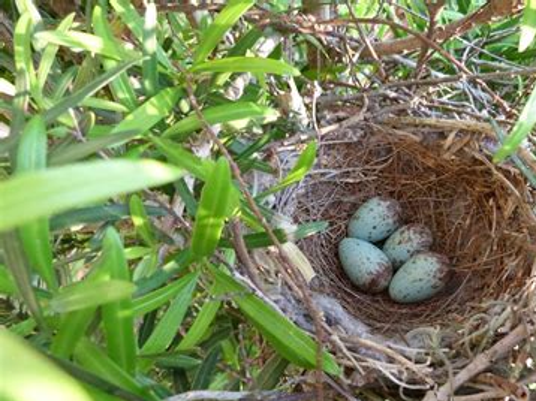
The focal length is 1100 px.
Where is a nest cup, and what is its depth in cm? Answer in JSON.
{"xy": [430, 199], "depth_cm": 43.6}
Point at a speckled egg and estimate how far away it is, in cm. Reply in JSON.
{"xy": [419, 279], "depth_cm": 41.6}
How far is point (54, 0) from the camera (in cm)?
30.4
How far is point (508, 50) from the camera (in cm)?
37.9
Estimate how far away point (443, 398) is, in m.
0.28
